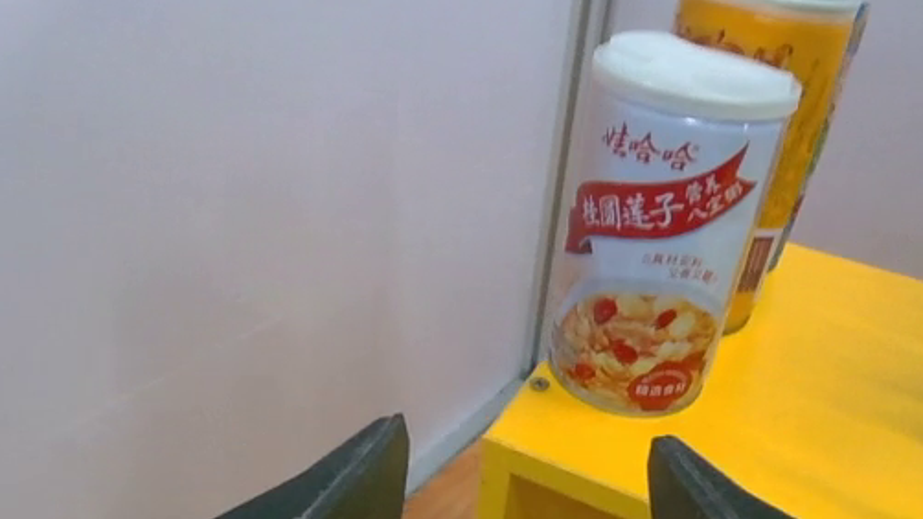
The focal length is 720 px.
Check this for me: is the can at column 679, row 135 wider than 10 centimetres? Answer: nope
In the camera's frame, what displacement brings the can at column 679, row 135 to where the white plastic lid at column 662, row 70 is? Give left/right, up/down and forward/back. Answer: left: 0.4 centimetres, then up: 2.0 centimetres, then forward: 0.4 centimetres
